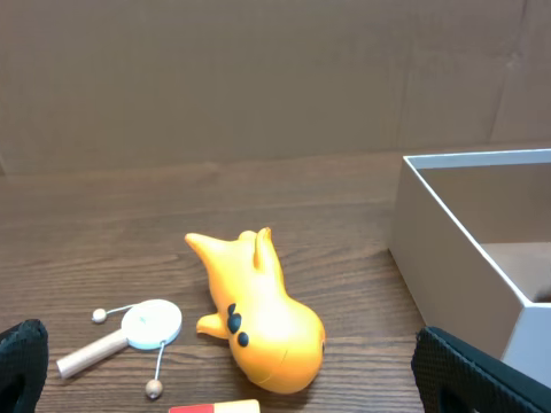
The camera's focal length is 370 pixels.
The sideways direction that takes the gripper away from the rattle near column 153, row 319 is right.
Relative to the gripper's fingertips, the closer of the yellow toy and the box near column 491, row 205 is the yellow toy.
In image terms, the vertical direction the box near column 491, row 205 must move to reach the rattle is down.
